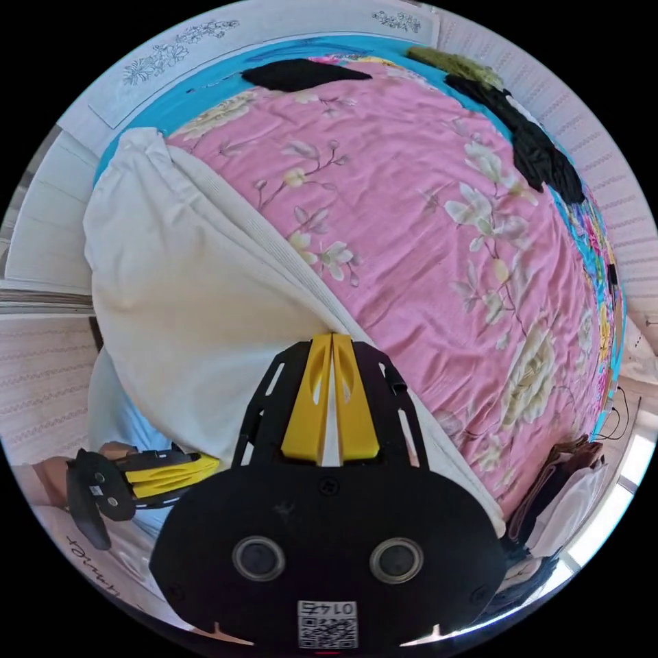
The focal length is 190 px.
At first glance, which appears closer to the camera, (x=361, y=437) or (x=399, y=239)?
(x=361, y=437)

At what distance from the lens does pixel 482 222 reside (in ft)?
0.60

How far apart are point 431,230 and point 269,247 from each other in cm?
17.8

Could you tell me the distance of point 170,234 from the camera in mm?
143

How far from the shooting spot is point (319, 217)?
17.5cm

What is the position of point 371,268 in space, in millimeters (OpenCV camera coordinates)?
(43, -67, 181)

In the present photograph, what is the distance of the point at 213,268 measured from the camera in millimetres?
154

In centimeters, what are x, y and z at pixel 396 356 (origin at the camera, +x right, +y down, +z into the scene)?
(6.9, 2.0, 18.9)

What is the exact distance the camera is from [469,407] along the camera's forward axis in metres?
0.19

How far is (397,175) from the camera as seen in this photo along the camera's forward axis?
0.18 metres

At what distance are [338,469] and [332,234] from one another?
0.19m

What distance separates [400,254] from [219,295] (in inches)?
7.24

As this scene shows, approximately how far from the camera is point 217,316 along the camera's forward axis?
0.16 meters

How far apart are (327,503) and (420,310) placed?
19.0 centimetres

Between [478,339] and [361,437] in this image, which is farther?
[478,339]

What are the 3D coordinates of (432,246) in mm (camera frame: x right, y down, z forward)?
(117, -101, 185)

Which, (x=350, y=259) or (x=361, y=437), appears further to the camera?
(x=350, y=259)

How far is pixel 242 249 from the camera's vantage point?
15.4cm

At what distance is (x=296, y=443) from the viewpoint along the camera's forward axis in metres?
0.06

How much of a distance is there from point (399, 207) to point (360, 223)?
0.05 metres

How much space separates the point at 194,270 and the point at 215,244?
3.3cm
